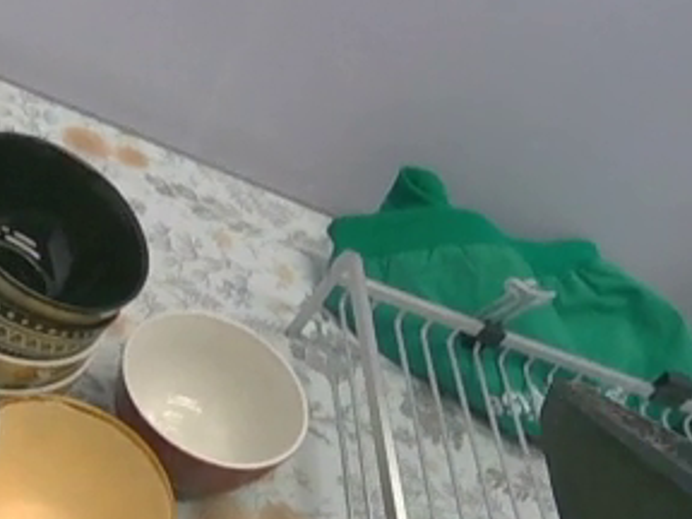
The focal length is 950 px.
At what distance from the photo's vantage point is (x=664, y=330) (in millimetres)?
862

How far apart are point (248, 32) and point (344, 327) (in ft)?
0.858

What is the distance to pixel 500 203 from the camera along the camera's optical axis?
2.989 feet

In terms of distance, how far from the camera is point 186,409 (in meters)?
0.577

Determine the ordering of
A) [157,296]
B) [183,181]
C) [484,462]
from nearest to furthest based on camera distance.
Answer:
[157,296], [484,462], [183,181]

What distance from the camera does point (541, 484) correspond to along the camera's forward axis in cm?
72.7

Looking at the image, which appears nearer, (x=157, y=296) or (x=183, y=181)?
(x=157, y=296)

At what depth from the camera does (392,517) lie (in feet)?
1.603

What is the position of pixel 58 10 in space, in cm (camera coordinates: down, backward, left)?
(-20.4, -76.3, 23.6)

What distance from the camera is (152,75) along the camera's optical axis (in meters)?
0.804

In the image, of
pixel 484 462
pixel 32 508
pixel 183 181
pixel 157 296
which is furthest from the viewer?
pixel 183 181

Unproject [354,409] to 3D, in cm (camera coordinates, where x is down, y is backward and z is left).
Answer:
(10.8, -67.4, -0.5)

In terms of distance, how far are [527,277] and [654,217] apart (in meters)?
0.222

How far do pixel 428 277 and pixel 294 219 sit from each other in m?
0.144

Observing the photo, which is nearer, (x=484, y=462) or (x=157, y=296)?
(x=157, y=296)

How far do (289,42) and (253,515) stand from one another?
0.410m

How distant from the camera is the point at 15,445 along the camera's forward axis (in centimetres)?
45.2

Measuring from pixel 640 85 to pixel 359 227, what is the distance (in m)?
0.284

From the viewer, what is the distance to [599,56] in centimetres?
82.4

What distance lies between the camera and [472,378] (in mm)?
726

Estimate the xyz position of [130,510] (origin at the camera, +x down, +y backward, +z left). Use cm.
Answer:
(12.6, -46.2, 10.8)

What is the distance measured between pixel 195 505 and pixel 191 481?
0.043m

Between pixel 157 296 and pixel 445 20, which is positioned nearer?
pixel 157 296
